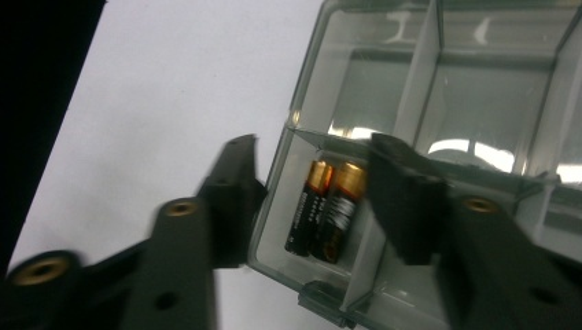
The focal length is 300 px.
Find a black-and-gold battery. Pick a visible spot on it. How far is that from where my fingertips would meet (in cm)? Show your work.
Where the fingertips would meet: at (314, 182), depth ≈ 11.2 cm
Black-and-gold battery: at (312, 200), depth ≈ 15.3 cm
Ahead = object depth - fingertip depth = 15.3 - 11.2 = 4.1 cm
Right of the fingertips ≈ 0.2 cm
Down from the fingertips ≈ 1.1 cm
Straight-line distance = √(ahead² + right² + down²) = √(4.1² + 0.2² + 1.1²) = 4.2 cm
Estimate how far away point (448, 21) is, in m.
0.15
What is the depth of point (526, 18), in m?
0.13
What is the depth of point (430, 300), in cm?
13.1
